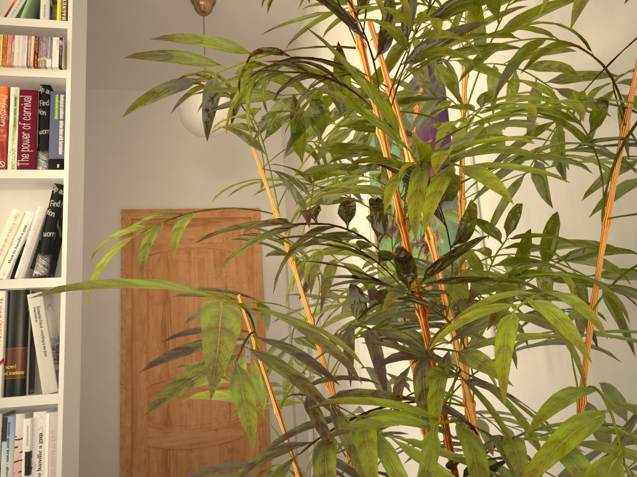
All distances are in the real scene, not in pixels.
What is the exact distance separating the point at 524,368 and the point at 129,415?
2.96 metres

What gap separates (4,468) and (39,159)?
97 centimetres

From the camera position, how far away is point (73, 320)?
1835 millimetres

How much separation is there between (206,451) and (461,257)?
11.0 feet

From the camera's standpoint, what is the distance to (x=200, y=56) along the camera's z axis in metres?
0.71

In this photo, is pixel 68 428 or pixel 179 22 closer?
pixel 68 428

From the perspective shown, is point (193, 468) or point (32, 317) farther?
point (193, 468)

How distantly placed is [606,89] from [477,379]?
0.61m

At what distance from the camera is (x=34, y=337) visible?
170 centimetres

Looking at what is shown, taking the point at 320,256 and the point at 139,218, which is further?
the point at 139,218

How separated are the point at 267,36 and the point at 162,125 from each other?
41.6 inches

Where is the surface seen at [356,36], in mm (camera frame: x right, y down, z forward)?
(42, -220, 612)

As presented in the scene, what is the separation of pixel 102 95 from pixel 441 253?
318cm

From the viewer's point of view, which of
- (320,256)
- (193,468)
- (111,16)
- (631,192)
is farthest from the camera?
(193,468)

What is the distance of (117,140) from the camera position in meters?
3.79

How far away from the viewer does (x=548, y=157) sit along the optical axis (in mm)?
546

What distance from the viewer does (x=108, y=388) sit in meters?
3.46

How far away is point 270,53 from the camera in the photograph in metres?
0.60

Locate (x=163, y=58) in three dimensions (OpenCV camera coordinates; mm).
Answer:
(-199, -227, 709)

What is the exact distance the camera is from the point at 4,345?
1689 millimetres

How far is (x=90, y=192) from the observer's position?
368 cm

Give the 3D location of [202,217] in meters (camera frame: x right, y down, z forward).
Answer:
(-0.80, -0.12, 3.79)

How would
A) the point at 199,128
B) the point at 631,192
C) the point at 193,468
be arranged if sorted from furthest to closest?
the point at 193,468 → the point at 199,128 → the point at 631,192
